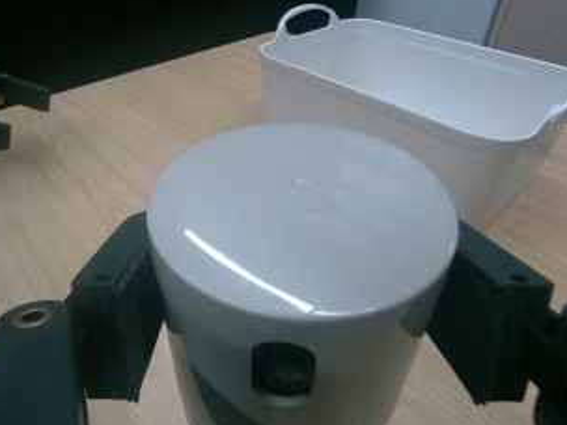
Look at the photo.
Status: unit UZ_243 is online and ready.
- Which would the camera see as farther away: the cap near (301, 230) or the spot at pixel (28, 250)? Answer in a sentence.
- It would be the spot at pixel (28, 250).
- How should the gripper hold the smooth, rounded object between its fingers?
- Grip it evenly from both sides with steady, moderate pressure so it doesn't slip.
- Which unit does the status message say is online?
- UZ_243
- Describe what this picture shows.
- A pale, glossy, round-topped object sits between two dark gripper fingers above a wooden table, with an open white bin with handles behind it.
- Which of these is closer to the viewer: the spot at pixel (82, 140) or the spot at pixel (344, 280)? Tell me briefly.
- Going with the spot at pixel (344, 280).
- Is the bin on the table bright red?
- No, the bin is white.
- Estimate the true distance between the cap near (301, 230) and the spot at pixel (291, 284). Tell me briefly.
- 12mm or so.
